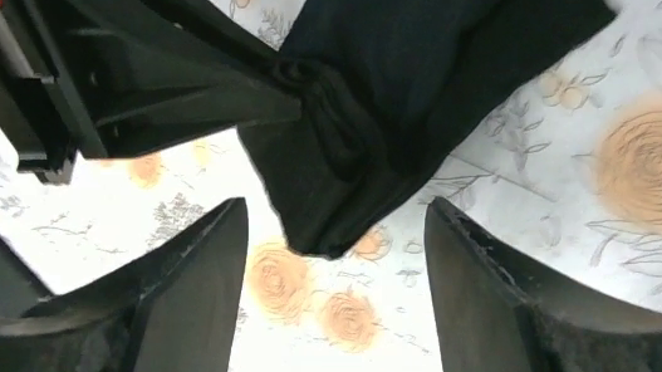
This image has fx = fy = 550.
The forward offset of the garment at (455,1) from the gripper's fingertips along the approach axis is 3.5 inches.
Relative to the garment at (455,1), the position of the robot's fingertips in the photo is lower.
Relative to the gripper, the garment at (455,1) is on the right.
